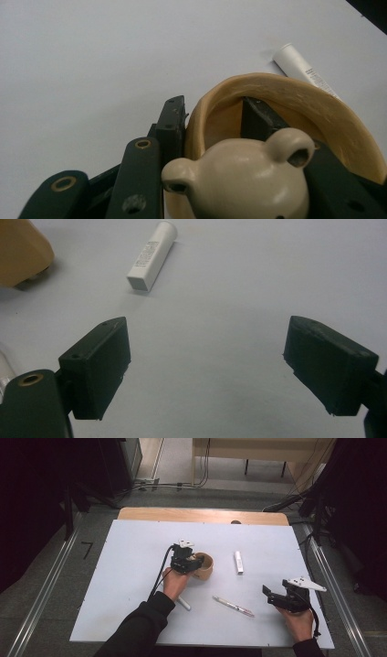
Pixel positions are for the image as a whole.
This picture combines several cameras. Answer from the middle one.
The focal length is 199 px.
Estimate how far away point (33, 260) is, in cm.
19.7
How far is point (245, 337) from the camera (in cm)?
15.9
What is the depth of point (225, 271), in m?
0.20
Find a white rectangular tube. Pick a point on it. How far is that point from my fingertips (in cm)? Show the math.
Where the fingertips would meet: pixel (208, 340), depth ≈ 11.2 cm
White rectangular tube: pixel (151, 256), depth ≈ 19.5 cm
Forward = object depth − fingertip depth = 19.5 − 11.2 = 8.3 cm
Right of the fingertips ≈ -4.9 cm
Down from the fingertips ≈ -7.7 cm
Straight-line distance = √(forward² + right² + down²) = √(8.3² + (-4.9)² + (-7.7)²) = 12.3 cm
